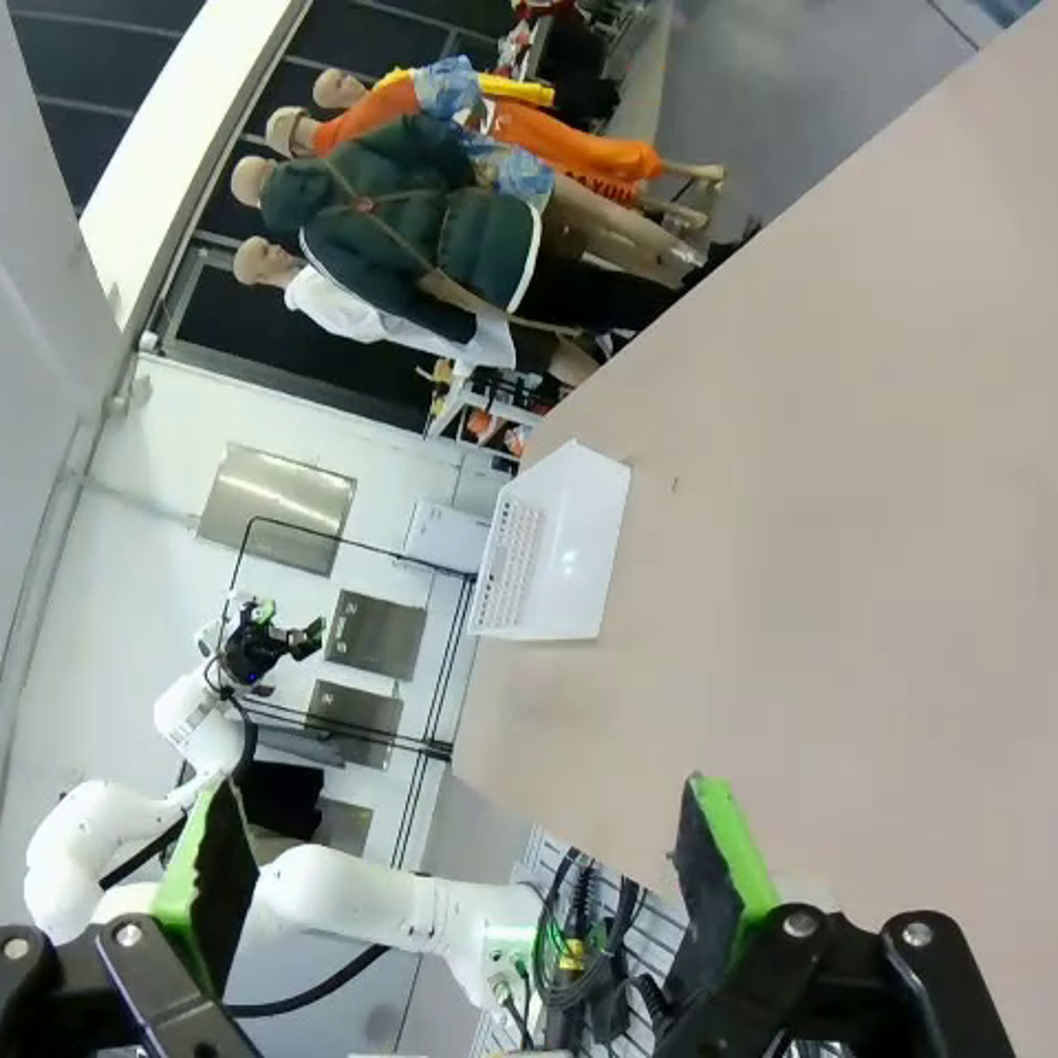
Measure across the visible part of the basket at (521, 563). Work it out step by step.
True size: about 22.6 cm
Edges: (531, 640), (572, 441)
Size in pixels = sqrt((572 - 531)^2 + (640 - 441)^2) = 203 px
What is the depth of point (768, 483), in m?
0.582
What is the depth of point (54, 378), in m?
3.194
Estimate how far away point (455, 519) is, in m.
4.345
